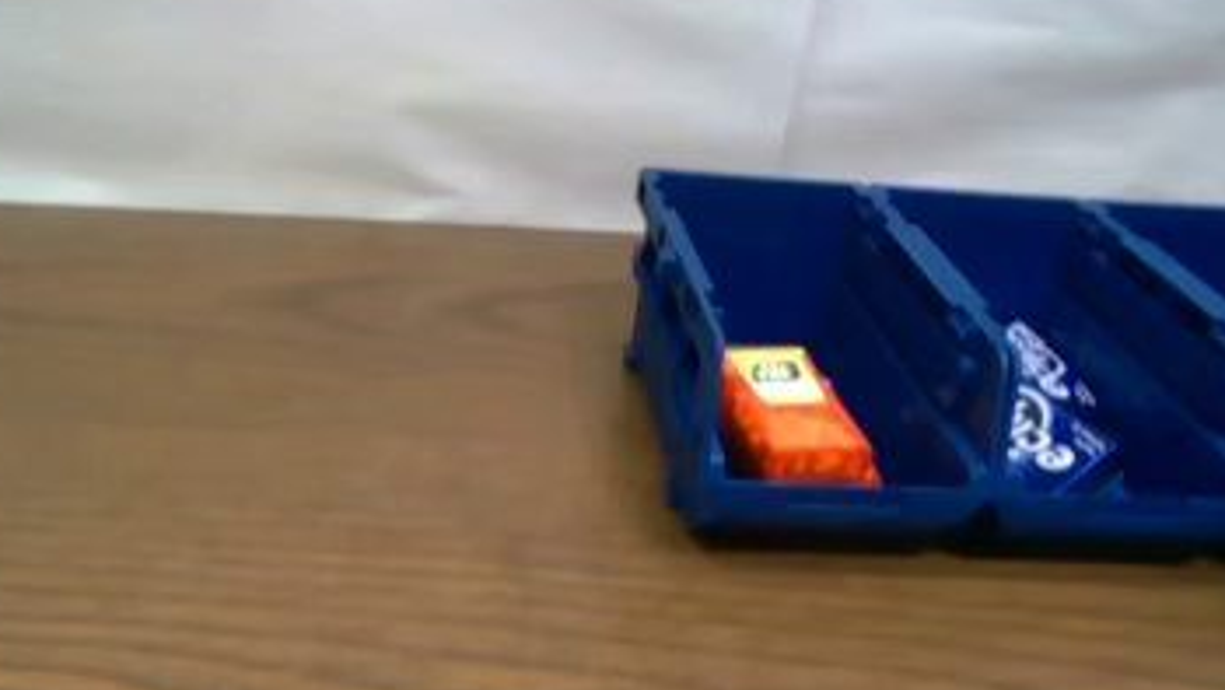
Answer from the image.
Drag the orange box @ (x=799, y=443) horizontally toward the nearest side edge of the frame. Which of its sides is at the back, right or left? left
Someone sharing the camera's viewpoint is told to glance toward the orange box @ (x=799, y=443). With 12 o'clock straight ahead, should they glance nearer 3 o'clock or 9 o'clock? 3 o'clock
